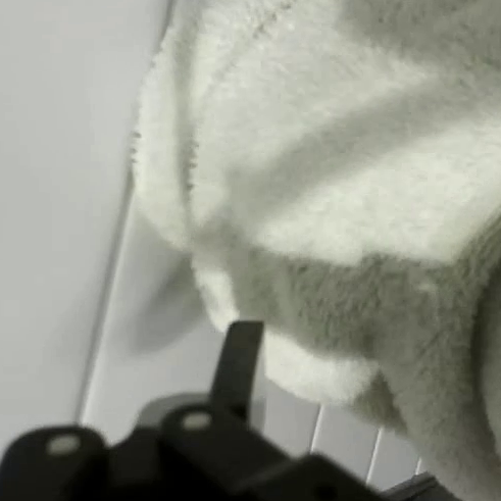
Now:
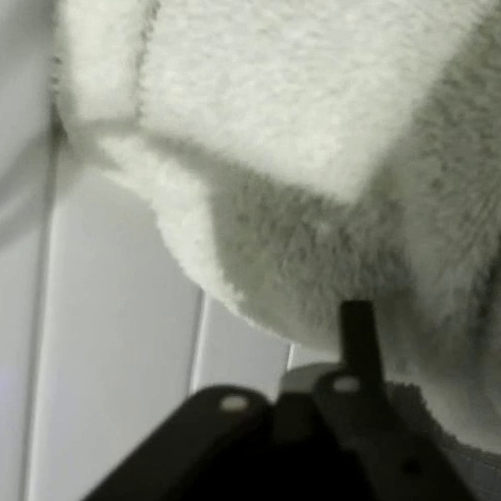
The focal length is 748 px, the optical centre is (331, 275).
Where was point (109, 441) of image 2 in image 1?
hidden
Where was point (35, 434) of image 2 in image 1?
hidden
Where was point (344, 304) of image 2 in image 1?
moved
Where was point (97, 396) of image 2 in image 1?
hidden
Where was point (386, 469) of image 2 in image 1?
on the gripper
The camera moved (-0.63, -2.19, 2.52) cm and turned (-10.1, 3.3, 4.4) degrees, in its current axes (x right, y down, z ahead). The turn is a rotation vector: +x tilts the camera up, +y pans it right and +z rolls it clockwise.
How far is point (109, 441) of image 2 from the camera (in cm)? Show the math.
Match in image 1: hidden, so can't triangulate
Depth ≈ 24.6 cm
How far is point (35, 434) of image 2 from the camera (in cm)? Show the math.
Match in image 1: hidden, so can't triangulate
Depth ≈ 21.3 cm
